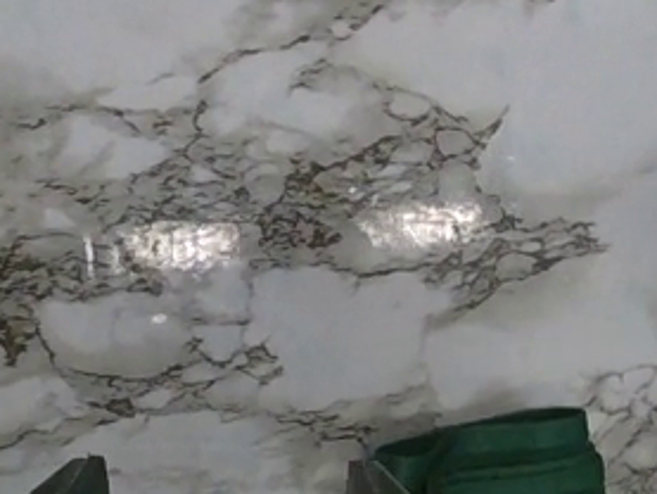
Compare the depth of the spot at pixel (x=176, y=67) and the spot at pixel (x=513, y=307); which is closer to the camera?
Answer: The spot at pixel (x=176, y=67)
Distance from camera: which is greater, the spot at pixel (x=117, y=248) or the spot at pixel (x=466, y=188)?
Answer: The spot at pixel (x=466, y=188)
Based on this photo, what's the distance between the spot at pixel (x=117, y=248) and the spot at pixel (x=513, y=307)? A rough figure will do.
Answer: 13 cm
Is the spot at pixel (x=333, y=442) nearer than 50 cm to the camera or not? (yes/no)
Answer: Yes
